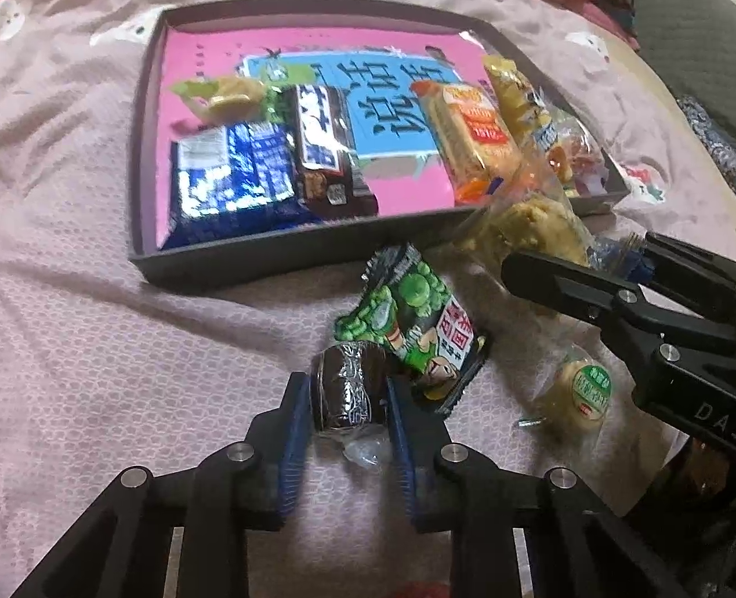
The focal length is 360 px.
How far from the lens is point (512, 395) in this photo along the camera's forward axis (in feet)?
0.50

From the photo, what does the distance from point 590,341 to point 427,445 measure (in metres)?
0.14

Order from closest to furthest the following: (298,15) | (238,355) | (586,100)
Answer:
(238,355)
(298,15)
(586,100)

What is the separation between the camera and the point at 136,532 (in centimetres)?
4.6

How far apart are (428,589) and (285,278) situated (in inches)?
5.78

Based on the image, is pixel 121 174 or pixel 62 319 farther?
pixel 121 174

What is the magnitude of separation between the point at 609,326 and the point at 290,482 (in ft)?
0.35

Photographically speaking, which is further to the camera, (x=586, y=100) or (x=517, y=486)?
(x=586, y=100)

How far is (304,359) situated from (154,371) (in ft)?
0.19

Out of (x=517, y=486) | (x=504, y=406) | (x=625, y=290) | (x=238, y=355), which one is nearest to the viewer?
(x=517, y=486)

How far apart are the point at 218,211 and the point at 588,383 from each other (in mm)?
172

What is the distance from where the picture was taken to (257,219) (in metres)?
0.13

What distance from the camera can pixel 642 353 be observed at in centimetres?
7.9

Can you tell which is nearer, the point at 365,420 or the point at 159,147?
the point at 365,420

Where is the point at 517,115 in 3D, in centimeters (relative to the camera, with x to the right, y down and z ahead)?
(10.2, -12.2, 20.3)

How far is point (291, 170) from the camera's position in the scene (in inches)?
5.45

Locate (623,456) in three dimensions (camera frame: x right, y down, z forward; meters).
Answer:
(0.145, 0.089, 0.150)

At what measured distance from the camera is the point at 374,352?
116 mm

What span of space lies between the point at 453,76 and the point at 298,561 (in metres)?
0.32

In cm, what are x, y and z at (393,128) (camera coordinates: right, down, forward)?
(1.6, -10.1, 19.6)

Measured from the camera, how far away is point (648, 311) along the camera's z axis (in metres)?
0.09

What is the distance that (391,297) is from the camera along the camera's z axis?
0.436 ft

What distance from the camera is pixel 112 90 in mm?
153
